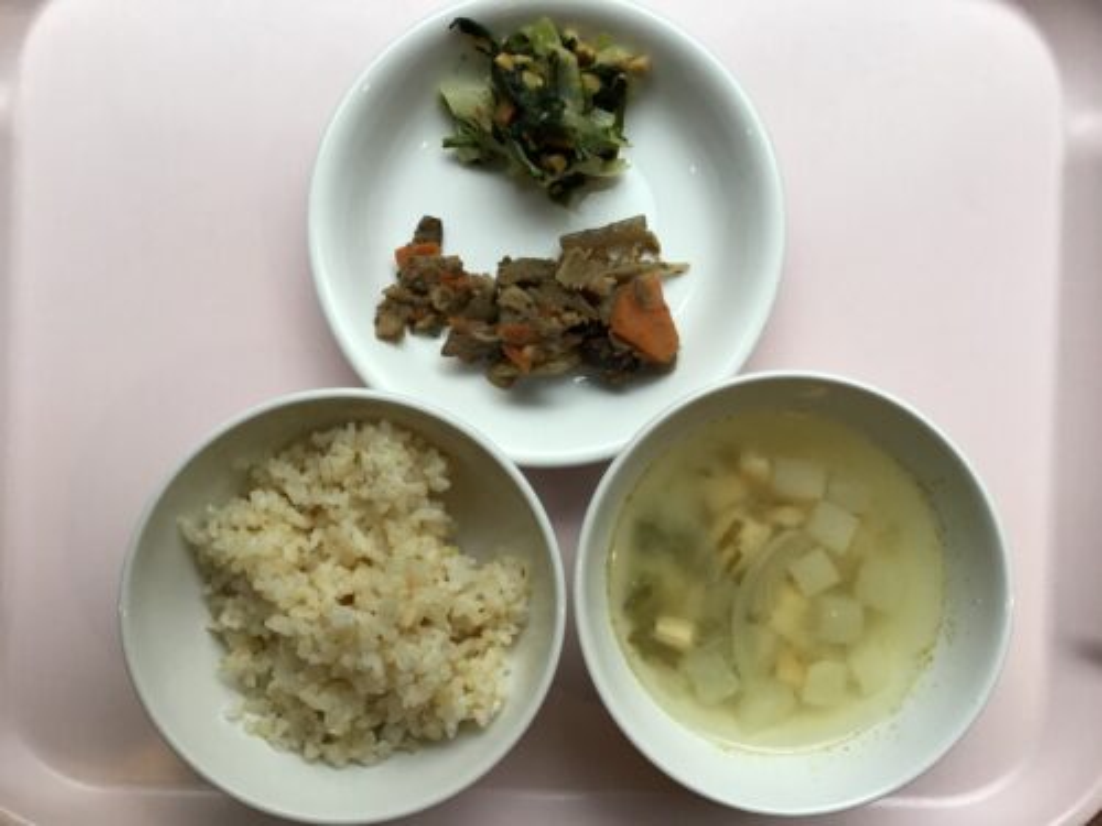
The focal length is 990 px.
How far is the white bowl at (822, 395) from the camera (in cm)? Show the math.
Endpoints: (792, 371), (792, 817)
Physical size: about 13.8 cm
Size in pixels = 817 - 371 = 446 px
Depth = focal length * physical size / size in pixels = 990 * 13.8 / 446 = 30.6 cm
